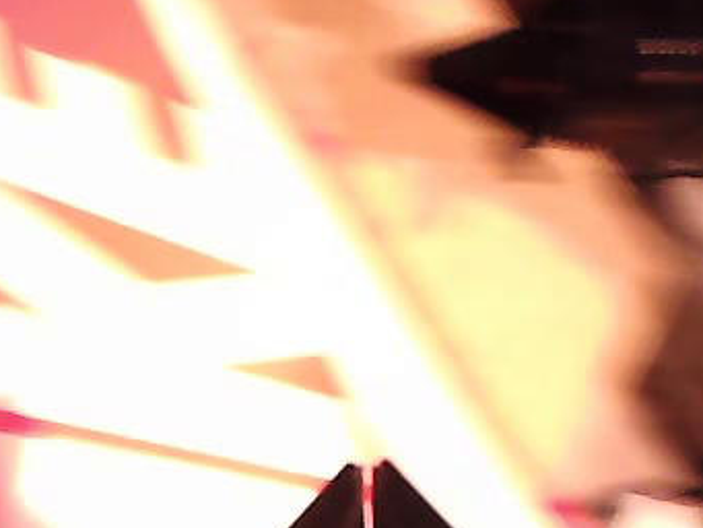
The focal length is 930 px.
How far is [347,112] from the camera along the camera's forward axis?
1.685 ft

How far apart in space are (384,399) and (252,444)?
8.7 cm

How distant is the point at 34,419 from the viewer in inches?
12.74

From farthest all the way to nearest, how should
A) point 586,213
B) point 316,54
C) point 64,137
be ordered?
1. point 586,213
2. point 316,54
3. point 64,137

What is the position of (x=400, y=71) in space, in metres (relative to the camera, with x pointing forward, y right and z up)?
(0.565, 0.030, 0.116)

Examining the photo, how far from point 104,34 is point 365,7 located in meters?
0.198

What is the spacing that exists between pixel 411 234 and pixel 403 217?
10 mm

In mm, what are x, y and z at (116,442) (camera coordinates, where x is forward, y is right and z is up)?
(341, -87, -66)

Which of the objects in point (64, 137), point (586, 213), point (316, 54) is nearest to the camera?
point (64, 137)

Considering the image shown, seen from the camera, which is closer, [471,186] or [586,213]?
[471,186]

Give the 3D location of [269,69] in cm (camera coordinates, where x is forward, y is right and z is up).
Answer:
(48.4, -4.3, 10.1)

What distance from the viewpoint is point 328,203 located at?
47.5 centimetres

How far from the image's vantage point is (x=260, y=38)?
1.606ft

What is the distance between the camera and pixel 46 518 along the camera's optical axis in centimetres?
31.3

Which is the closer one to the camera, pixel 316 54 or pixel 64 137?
pixel 64 137

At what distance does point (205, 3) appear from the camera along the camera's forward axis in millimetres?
470

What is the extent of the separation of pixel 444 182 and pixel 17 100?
259mm

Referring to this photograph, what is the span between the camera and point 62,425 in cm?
32.9

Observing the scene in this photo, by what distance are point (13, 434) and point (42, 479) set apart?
18mm

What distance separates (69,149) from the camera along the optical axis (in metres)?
0.379

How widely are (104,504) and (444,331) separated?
22.4 cm

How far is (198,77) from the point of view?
447mm
